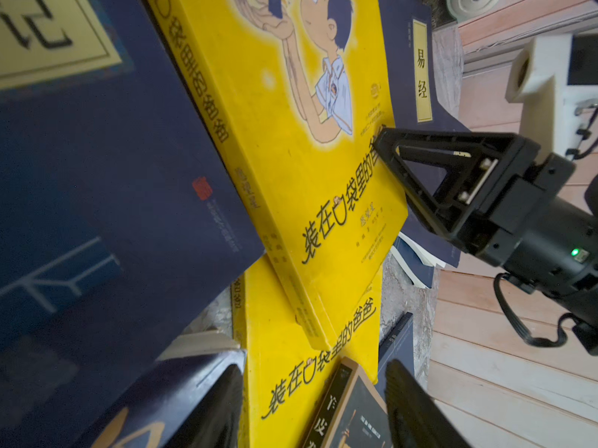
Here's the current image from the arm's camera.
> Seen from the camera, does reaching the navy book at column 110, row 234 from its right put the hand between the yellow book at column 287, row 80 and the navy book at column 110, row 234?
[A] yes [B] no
A
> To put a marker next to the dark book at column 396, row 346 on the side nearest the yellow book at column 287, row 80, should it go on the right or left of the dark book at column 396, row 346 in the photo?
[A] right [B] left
B
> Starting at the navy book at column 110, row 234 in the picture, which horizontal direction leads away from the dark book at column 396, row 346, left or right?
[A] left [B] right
A
